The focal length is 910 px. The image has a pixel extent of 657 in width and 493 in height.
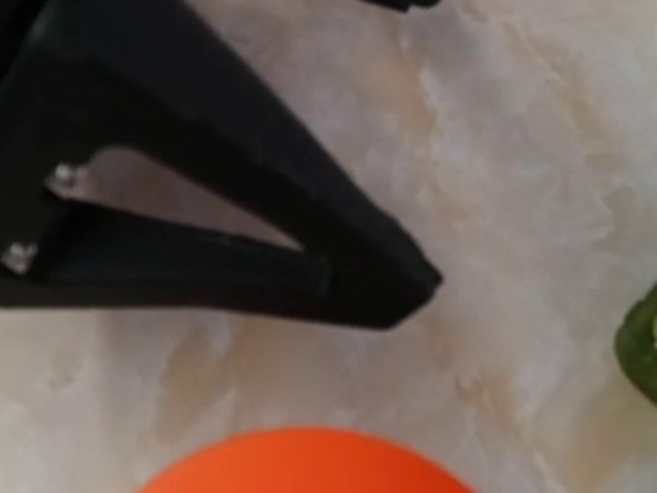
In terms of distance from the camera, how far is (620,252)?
24.4 centimetres

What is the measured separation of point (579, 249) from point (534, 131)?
0.126ft

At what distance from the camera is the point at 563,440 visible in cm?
21.8

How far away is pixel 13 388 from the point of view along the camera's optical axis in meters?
0.207

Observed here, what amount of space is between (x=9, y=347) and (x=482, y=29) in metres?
0.167

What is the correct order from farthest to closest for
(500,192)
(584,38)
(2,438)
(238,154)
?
(584,38)
(500,192)
(2,438)
(238,154)

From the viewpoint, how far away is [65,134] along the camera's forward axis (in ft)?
0.349

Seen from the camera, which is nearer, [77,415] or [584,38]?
[77,415]

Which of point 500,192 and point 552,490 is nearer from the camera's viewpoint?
point 552,490

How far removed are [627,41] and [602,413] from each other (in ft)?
0.403

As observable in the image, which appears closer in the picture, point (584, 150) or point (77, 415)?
point (77, 415)

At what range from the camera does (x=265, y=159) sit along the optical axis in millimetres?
118

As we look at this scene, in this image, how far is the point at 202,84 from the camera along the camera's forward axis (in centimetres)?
11.1

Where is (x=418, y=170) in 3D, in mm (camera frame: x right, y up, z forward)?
(25, 21, 248)

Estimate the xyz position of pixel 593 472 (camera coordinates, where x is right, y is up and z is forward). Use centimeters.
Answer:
(6.4, -5.5, 21.5)

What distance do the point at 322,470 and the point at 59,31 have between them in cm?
5.5

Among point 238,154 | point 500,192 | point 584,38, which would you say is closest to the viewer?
point 238,154

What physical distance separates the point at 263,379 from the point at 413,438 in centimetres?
3.8

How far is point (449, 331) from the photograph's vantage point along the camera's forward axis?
0.228 metres

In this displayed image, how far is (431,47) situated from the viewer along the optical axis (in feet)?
0.882

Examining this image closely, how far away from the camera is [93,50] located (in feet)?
0.319

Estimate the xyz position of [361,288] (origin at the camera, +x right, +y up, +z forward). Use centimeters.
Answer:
(0.5, -0.7, 14.3)

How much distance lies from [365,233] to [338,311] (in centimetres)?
2.0
